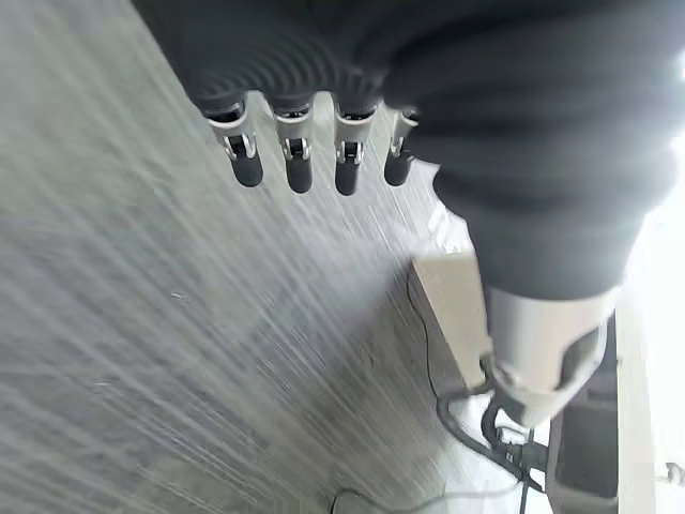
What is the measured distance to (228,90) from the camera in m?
0.078

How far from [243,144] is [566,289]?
128 mm

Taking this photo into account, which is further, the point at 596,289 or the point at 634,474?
the point at 634,474

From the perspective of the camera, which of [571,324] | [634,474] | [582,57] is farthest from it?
[634,474]

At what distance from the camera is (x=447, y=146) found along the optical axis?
0.061 metres

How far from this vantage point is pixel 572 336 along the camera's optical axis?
68 mm

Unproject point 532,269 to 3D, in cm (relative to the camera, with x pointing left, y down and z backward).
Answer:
(-3.4, -0.1, -6.3)

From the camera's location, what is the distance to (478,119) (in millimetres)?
54

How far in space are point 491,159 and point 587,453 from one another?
1.094 metres

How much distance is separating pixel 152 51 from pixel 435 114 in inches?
32.45

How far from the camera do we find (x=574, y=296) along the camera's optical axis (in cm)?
6.2

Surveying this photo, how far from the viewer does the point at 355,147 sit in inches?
6.02

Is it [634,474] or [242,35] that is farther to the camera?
[634,474]

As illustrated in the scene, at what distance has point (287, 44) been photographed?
0.057 meters

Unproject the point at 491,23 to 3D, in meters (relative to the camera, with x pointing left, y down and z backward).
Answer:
(-0.019, -0.034, -0.045)

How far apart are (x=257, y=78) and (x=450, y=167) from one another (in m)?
0.044

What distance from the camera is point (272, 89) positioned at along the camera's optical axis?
0.075 m

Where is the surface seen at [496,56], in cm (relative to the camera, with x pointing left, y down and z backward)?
(-2.1, -3.1, -4.8)

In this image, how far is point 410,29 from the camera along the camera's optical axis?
0.158ft

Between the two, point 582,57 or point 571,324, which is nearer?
point 582,57

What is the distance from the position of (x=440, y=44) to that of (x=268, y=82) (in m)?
0.039

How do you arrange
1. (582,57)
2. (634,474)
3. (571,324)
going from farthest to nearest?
(634,474) → (571,324) → (582,57)
